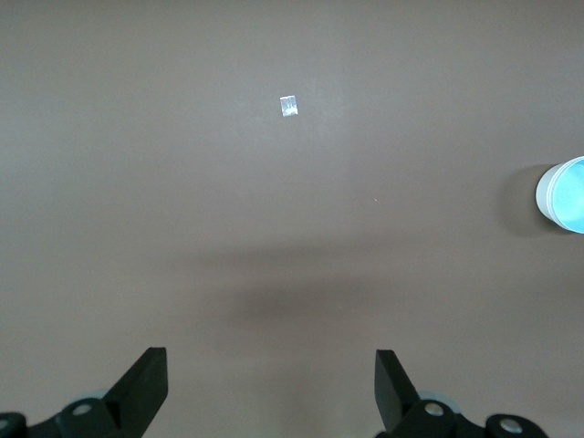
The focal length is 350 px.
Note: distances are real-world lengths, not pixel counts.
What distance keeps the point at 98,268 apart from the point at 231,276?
23.3 cm

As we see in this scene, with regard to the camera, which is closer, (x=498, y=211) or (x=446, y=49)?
(x=446, y=49)

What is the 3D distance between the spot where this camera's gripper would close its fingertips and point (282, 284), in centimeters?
45.3

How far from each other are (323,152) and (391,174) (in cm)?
11.9

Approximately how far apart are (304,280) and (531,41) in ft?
1.727

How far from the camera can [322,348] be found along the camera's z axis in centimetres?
63.4

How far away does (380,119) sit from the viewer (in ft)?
1.869

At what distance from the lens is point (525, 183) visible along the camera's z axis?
585 millimetres

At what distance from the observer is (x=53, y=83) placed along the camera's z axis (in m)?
0.562

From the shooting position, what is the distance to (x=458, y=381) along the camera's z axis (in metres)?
0.644

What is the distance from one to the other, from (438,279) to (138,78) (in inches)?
23.66

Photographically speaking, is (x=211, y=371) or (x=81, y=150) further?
(x=211, y=371)

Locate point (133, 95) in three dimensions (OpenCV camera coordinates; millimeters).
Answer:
(-259, -205, 565)

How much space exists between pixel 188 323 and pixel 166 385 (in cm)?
50.2

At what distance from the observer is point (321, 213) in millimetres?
595

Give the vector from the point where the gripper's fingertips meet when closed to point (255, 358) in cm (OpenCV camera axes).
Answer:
(-6.0, 18.2, 47.4)

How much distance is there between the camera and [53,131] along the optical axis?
574 mm

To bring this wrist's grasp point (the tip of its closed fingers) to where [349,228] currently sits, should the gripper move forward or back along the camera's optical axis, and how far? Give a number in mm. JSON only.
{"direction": "forward", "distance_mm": 435}

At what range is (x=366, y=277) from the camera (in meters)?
0.613

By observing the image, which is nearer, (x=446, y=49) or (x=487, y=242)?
(x=446, y=49)

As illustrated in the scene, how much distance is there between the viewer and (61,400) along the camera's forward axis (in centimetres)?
65.4

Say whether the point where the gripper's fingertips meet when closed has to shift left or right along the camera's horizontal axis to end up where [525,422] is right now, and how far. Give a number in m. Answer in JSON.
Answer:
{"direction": "right", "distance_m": 0.073}

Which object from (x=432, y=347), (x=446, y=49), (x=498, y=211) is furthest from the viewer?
(x=432, y=347)

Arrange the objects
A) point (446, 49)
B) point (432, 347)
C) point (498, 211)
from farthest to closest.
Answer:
point (432, 347) → point (498, 211) → point (446, 49)

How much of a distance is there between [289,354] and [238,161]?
0.353 meters

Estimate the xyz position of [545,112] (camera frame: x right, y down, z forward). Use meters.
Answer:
(0.405, -0.178, 0.566)

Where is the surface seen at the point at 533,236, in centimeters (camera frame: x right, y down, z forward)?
(40.8, 2.4, 60.0)
